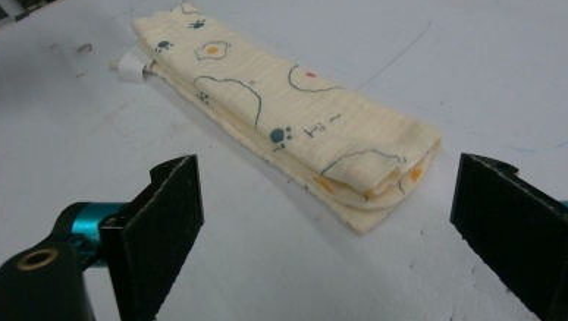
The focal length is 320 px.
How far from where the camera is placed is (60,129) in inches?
10.90

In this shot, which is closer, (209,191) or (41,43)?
(209,191)

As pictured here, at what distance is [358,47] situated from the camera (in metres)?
0.27

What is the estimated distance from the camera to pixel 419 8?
287 mm

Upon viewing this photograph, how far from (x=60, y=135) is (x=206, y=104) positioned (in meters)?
0.13

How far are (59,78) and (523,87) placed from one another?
0.41 metres

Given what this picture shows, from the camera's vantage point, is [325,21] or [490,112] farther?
[325,21]

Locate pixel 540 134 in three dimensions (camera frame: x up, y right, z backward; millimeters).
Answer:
(16, 155, -187)

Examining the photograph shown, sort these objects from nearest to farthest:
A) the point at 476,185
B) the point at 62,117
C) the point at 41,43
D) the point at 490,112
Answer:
1. the point at 476,185
2. the point at 490,112
3. the point at 62,117
4. the point at 41,43

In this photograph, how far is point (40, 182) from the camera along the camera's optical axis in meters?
0.24

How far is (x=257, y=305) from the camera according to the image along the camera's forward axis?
0.519 ft

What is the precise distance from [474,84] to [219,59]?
0.19 m

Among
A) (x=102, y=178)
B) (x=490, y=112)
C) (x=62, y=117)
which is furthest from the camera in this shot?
(x=62, y=117)

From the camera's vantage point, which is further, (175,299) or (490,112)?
(490,112)

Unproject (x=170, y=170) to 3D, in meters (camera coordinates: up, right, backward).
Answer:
(-0.003, -0.031, -0.088)

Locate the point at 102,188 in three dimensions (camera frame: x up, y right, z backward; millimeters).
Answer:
(-20, -127, -225)

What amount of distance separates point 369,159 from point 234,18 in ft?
0.82

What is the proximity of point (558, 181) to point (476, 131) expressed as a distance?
50mm

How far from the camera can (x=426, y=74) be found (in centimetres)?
23.5

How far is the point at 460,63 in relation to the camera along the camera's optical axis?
0.772ft

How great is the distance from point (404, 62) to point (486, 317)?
7.23 inches

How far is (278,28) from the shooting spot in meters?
0.31

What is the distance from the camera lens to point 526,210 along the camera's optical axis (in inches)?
2.80
